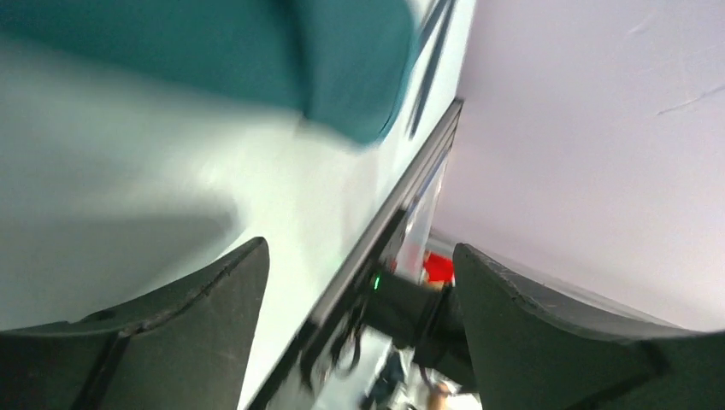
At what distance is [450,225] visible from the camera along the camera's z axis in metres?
0.700

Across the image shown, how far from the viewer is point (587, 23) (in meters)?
0.399

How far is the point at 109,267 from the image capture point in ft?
0.313

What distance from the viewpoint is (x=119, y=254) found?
3.80 inches

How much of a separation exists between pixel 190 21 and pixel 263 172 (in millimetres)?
75

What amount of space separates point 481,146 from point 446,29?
0.946 ft

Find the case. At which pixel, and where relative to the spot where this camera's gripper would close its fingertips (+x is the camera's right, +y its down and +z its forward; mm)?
[257,51], offset (-25, -56, -59)

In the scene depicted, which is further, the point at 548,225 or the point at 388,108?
the point at 548,225

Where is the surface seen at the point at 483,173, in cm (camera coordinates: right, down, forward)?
(19.4, -5.3, 59.8)

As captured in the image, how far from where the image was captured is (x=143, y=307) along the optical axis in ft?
0.266

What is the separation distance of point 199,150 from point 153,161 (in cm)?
1.5

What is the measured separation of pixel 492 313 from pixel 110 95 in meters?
0.111

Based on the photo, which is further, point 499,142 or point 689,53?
point 499,142

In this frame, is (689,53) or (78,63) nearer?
(78,63)

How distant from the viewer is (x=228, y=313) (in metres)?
0.106

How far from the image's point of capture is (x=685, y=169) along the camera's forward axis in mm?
452

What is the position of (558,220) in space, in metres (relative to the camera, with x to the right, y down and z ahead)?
(0.314, 0.023, 0.591)

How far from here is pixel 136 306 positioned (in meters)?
0.082
